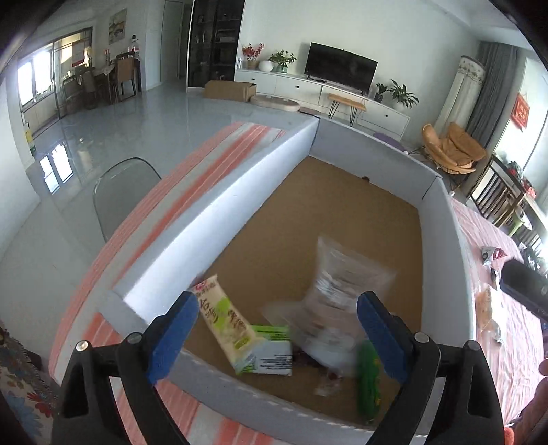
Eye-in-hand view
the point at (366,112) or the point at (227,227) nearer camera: The point at (227,227).
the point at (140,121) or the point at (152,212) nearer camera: The point at (152,212).
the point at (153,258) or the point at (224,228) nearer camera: The point at (153,258).
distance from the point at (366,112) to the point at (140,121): 277cm.
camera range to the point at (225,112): 215cm.
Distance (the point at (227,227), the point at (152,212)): 12cm.
